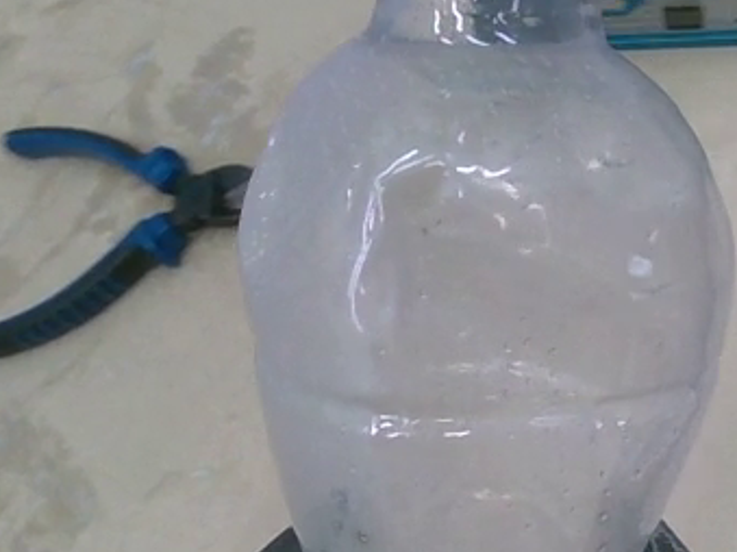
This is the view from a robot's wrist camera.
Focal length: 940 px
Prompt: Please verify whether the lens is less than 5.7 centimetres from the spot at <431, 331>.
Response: No.

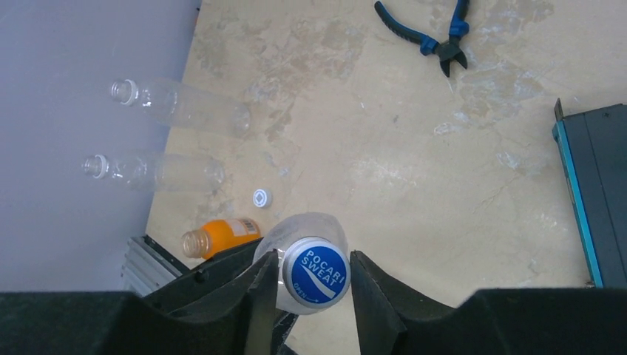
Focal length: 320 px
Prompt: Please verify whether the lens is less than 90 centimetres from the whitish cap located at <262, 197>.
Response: Yes.

